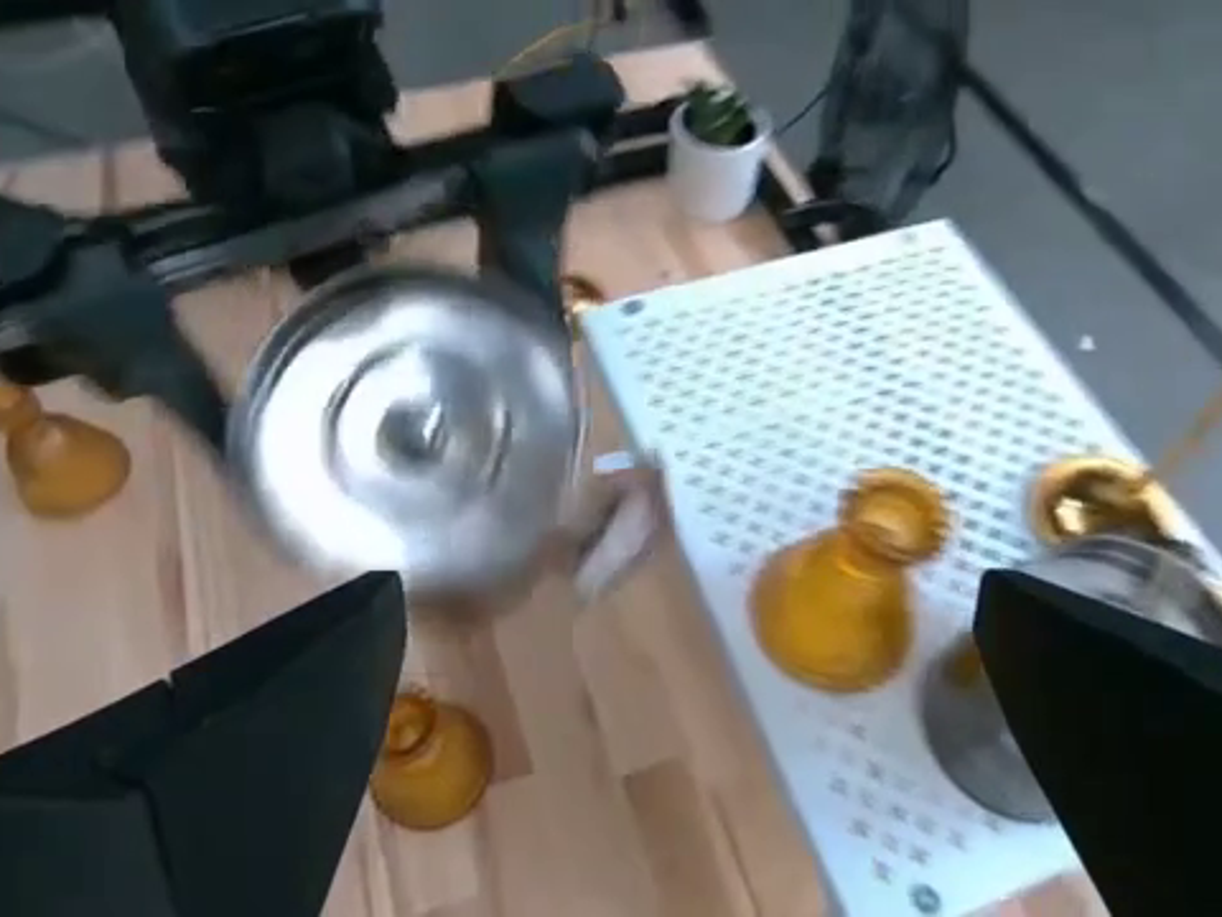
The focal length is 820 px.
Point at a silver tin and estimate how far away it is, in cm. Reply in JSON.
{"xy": [406, 416], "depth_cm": 18.0}
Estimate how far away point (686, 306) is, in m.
0.445
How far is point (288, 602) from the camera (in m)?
0.514
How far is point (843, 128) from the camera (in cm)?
175.8
